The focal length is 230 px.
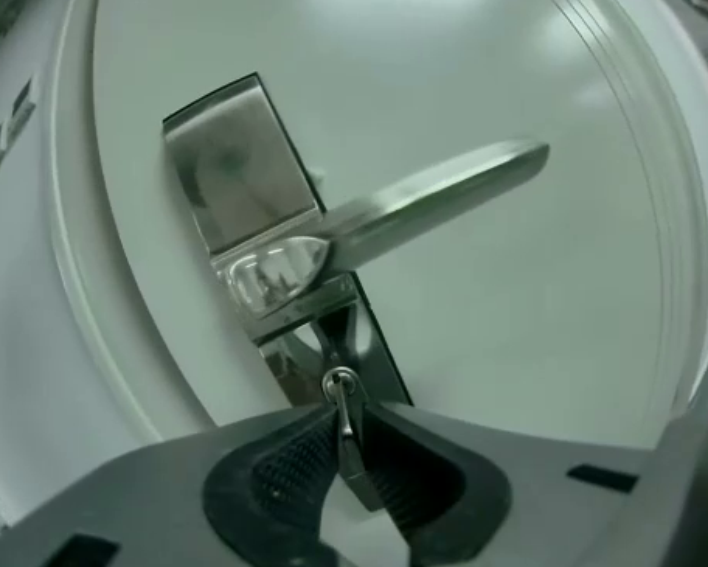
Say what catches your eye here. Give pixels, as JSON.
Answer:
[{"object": "key", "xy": [350, 449]}]

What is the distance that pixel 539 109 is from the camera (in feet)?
0.49

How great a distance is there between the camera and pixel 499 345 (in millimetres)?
161

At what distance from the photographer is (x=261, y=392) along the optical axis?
130mm

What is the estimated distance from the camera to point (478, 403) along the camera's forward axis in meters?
0.16

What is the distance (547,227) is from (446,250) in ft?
0.33

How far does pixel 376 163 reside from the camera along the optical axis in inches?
5.61

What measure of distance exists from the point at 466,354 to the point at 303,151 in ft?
0.59

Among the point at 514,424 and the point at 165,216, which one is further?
the point at 514,424

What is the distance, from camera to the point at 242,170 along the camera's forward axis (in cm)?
12.0

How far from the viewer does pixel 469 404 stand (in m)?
0.16

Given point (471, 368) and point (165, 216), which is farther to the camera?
point (471, 368)

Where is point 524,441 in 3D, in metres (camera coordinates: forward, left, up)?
(0.054, -0.052, -0.048)

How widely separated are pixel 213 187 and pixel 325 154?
0.235 feet

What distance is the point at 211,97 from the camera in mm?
116

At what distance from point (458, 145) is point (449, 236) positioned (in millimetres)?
69

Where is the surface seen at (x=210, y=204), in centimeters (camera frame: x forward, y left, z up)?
(11.8, 8.2, 4.6)
